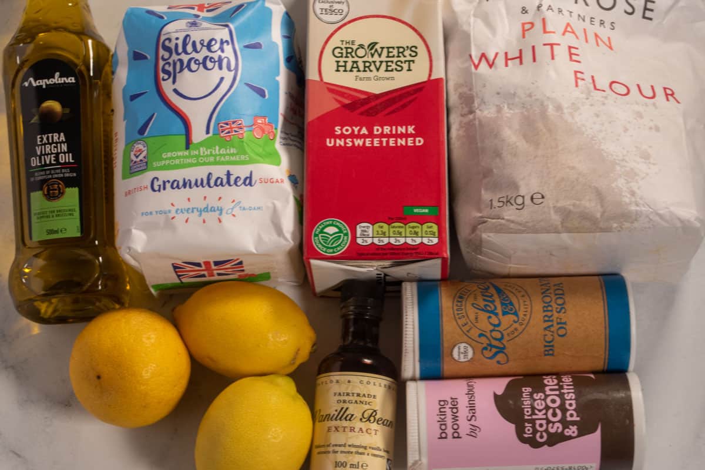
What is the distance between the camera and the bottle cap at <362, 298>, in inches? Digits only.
25
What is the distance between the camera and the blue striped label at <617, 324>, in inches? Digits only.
24
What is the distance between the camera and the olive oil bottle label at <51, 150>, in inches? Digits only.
25
